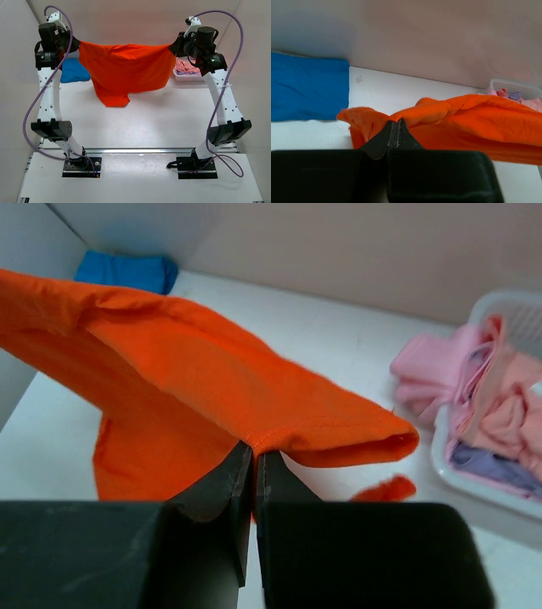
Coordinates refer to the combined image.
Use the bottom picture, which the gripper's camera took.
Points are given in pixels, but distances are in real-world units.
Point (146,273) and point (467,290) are 62.4 centimetres apart.
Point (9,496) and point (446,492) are 79.5 centimetres apart.
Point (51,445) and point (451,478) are 71.6 centimetres apart.
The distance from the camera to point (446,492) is 46.0 centimetres.
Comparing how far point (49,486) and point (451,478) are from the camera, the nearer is point (451,478).
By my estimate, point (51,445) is 66.9 centimetres from the camera.
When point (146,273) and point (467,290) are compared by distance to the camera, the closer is point (467,290).
